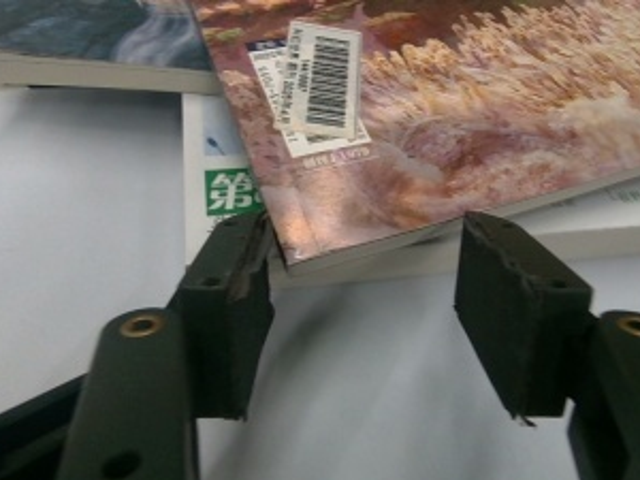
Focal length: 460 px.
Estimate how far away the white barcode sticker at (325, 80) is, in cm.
11.3
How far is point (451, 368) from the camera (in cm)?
11.7
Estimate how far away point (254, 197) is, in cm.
11.3
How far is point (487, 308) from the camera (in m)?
0.084
